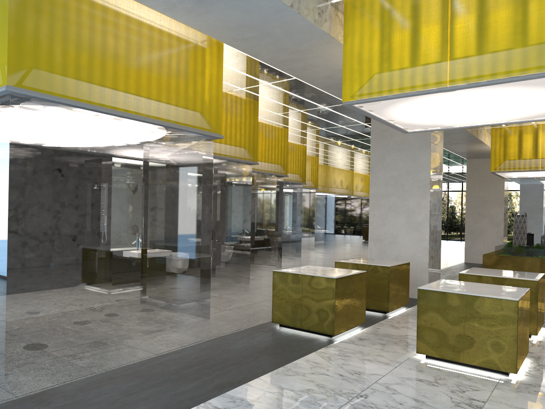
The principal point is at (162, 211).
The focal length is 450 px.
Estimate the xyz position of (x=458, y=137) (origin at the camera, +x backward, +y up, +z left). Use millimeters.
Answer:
(-17344, 2815, -11327)

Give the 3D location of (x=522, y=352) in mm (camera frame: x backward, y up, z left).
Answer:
(-6856, -2125, -5430)

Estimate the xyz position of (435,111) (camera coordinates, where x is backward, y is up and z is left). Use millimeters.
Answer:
(-7948, 1755, -4792)

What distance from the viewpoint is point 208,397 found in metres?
5.61

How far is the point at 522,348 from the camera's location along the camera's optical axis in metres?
6.85

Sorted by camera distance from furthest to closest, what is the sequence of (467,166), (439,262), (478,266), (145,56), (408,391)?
(467,166), (478,266), (439,262), (145,56), (408,391)

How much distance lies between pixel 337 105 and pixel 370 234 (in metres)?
4.42

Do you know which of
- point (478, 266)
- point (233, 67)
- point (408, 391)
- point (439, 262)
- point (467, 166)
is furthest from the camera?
point (467, 166)

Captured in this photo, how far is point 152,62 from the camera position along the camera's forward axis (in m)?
8.15

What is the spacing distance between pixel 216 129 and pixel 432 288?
489 centimetres

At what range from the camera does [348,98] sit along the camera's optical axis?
7.52m

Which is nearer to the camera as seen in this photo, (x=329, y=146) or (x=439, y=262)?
(x=439, y=262)

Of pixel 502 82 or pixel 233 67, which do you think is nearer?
pixel 502 82

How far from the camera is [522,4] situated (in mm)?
5954

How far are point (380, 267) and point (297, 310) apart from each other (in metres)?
3.11

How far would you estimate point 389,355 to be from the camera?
747 centimetres

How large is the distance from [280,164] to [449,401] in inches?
549

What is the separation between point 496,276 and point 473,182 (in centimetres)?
1741

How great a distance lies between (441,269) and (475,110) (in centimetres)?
1487

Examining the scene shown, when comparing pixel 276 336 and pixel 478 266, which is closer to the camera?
pixel 276 336

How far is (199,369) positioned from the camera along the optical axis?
657 cm

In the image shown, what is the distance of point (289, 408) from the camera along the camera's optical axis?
5.34 meters

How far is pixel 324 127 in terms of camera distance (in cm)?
1878
